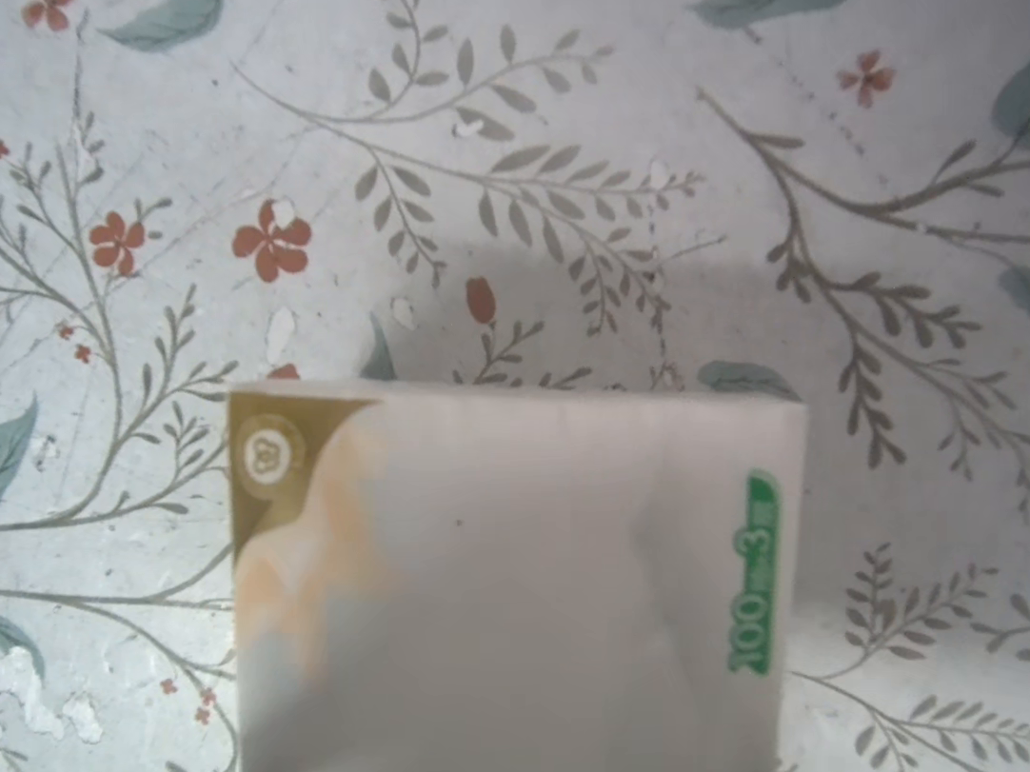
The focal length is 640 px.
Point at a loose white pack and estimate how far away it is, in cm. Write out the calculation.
Pixel: (518, 595)
Edge pixels: (237, 713), (779, 713)
Size in the image = 779 − 237 = 542 px
Actual size ≈ 8.0 cm
Depth = focal length × actual size / size in the image = 640 × 8.0 / 542 = 9.4 cm
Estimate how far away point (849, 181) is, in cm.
14.0
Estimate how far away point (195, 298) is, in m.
0.148
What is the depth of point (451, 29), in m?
0.140
